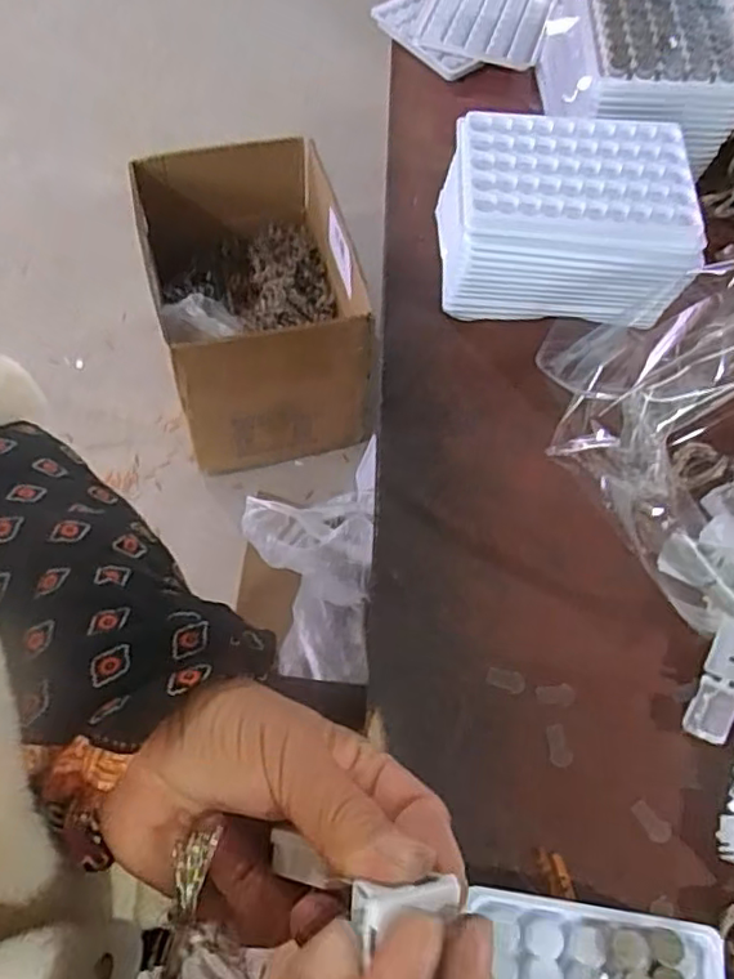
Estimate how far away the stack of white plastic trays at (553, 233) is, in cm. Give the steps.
Edge pixels: (434, 219), (701, 219)
Real size ≈ 15.4 cm
Size in pixels = 701 - 434 = 267 px
Focal length ≈ 720 px
Distance from the camera = focal length * real size / size in pixels = 720 * 15.4 / 267 = 41.5 cm
